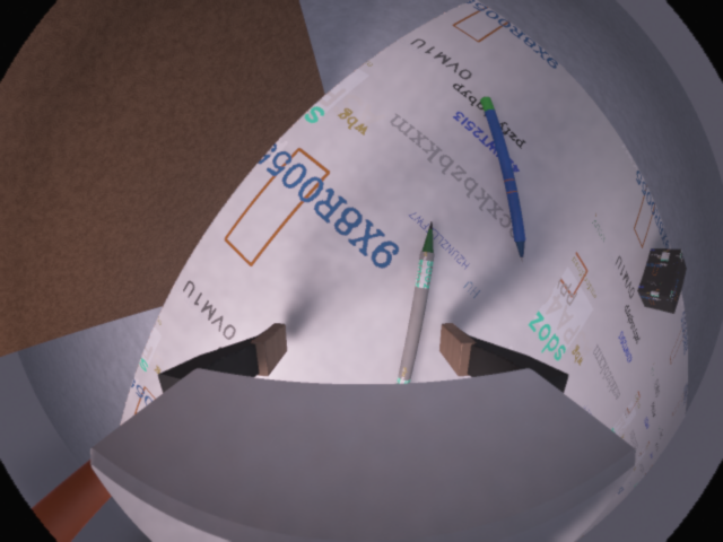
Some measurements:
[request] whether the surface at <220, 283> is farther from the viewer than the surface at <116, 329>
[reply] No
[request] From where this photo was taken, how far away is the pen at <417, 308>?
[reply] Around 15.6 cm
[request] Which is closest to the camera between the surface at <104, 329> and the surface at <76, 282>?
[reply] The surface at <76, 282>
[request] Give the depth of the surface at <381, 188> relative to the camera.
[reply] Around 15.9 cm
